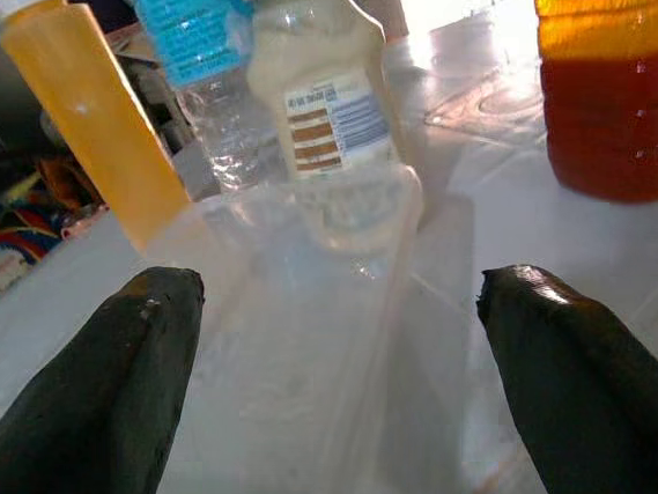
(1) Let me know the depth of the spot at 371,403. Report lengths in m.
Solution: About 0.147 m.
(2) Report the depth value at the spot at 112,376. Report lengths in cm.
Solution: About 5.9 cm.
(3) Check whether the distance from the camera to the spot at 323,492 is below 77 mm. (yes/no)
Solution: No.
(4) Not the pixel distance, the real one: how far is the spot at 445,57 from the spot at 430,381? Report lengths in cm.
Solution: About 40.1 cm.
